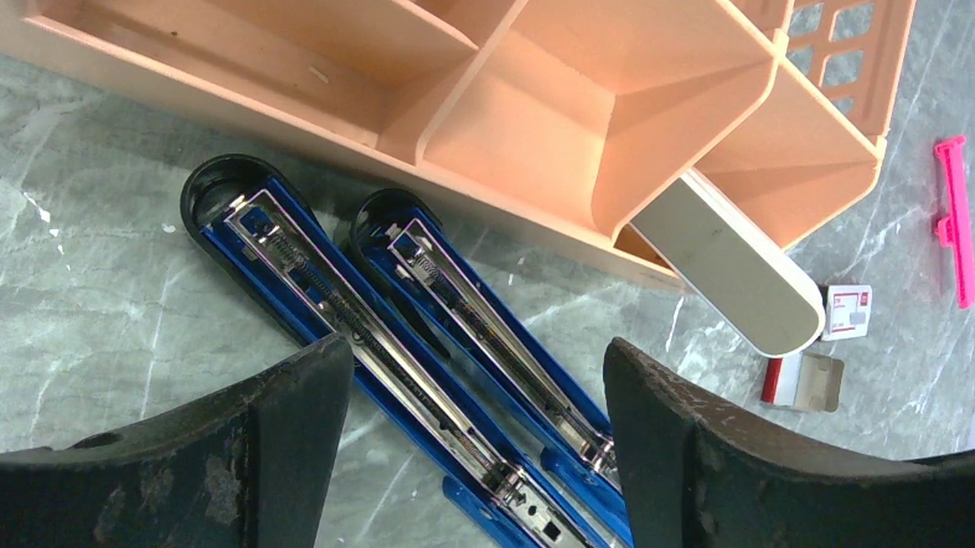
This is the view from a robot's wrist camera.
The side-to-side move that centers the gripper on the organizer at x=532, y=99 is 0.017 metres to the right.
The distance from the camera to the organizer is 0.183 metres.
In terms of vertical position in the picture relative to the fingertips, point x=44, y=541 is further down.
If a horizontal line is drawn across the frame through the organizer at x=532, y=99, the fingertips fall below it.
